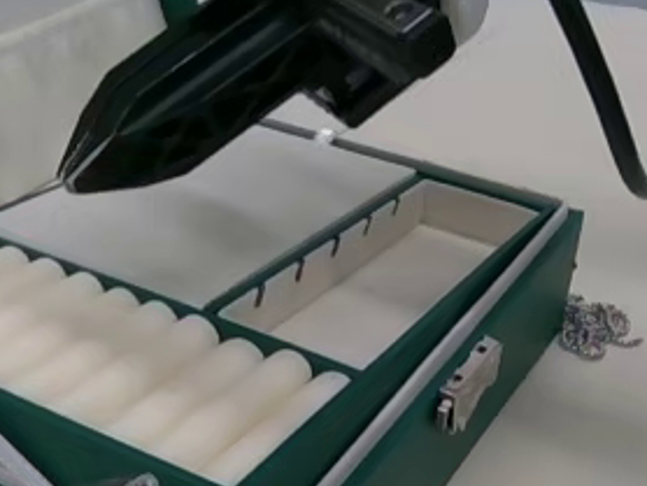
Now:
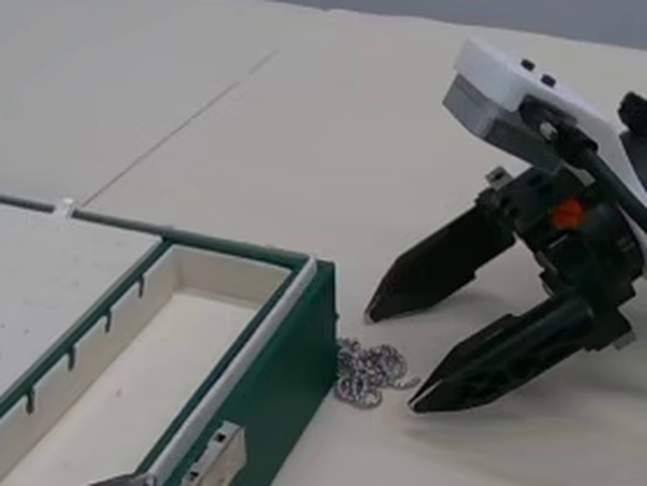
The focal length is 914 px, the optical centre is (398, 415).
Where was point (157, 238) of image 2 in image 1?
[411, 170]
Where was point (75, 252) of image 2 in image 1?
[336, 168]
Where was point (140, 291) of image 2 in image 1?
[394, 210]
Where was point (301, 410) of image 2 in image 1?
[530, 350]
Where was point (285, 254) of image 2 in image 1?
[536, 197]
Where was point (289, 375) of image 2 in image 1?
[530, 311]
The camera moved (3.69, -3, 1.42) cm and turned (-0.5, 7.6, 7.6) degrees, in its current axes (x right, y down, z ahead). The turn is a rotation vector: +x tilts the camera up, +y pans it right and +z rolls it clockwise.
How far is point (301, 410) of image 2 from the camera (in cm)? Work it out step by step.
Same point in image 1: (530, 350)
Lens distortion: small
Without the rotation = (530, 350) rotated by (0.5, -7.6, -7.6) degrees = (398, 334)
Parallax in x = 398 − 301 = 97 px
Pixels from centre = 398 − 398 = 0 px
Depth = (focal length × move right − pixels from centre × move ahead) / parallax = (914 × 3.69 − 0 × 1.42) / 97 = (3372.66 − 0) / 97 = 3372.66 / 97 = 34.8 cm
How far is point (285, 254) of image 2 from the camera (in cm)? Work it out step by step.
Same point in image 1: (536, 197)
Lens distortion: small
Without the rotation = (536, 197) rotated by (0.5, -7.6, -7.6) degrees = (384, 182)
Parallax in x = 384 − 285 = 99 px
Pixels from centre = 384 − 398 = -14 px
Depth = (focal length × move right − pixels from centre × move ahead) / parallax = (914 × 3.69 − (-14) × 1.42) / 99 = (3372.66 − (-19.88)) / 99 = 3392.54 / 99 = 34.3 cm
